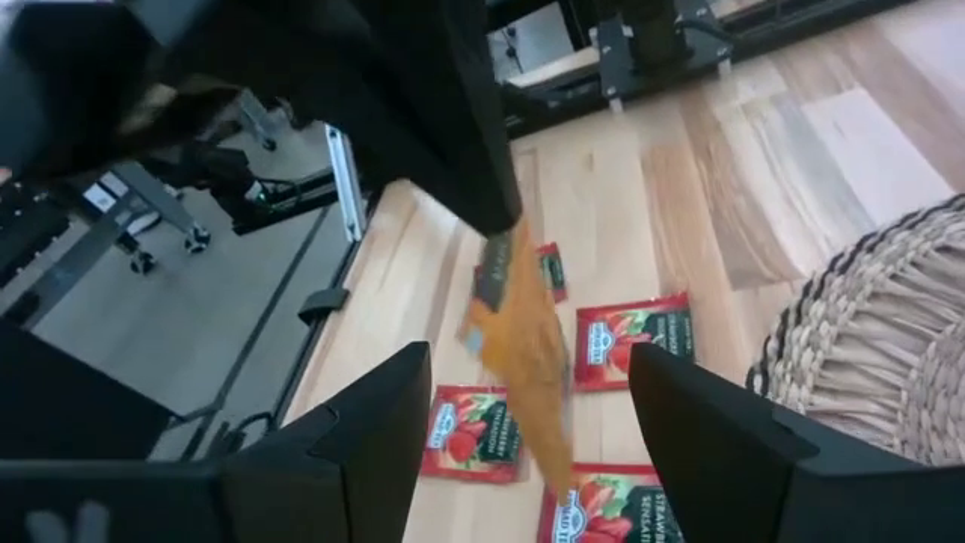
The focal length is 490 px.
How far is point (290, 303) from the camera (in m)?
2.280
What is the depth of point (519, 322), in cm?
10.8
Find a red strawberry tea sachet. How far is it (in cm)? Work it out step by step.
Pixel: (471, 453)
Edge pixels: (469, 480), (475, 386)
Size in the image = √((475 - 469)² + (480 - 386)²) = 94 px
Real size ≈ 6.5 cm
Depth = focal length × real size / size in the image = 490 × 6.5 / 94 = 33.9 cm
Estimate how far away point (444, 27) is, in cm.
9.4
